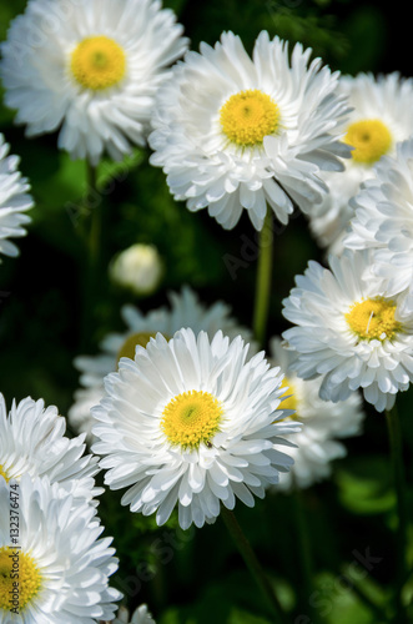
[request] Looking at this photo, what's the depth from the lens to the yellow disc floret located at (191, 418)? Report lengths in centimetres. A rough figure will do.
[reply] Estimated at 24 cm.
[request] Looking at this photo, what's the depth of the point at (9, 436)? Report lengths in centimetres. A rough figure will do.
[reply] Estimated at 24 cm.
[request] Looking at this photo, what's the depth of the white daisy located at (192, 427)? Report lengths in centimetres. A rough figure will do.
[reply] Estimated at 24 cm.
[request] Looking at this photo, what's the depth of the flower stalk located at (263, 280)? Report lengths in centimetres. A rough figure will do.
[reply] Estimated at 31 cm.
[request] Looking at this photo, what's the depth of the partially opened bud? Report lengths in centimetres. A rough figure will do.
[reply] Estimated at 34 cm.
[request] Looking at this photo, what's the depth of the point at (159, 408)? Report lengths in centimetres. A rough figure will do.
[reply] Estimated at 25 cm.
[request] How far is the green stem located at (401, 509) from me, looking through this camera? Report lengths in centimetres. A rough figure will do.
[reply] It's roughly 26 cm from the lens.
